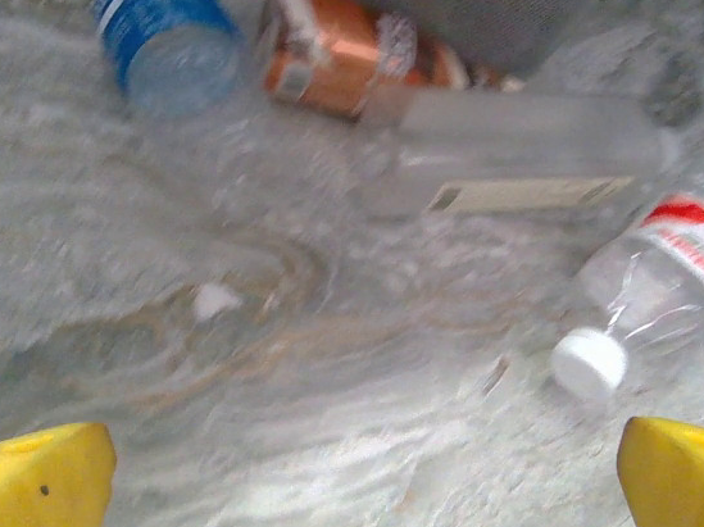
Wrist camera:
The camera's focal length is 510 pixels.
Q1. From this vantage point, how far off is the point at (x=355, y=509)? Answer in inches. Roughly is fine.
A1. 9 inches.

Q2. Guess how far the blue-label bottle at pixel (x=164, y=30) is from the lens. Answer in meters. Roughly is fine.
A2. 0.22 meters.

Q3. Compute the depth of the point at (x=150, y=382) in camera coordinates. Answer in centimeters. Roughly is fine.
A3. 22 centimeters.

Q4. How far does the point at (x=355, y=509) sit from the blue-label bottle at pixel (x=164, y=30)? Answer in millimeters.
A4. 227 millimeters.

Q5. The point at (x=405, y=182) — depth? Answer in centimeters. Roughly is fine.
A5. 25 centimeters.

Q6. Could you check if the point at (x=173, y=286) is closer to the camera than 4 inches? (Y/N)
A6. N.

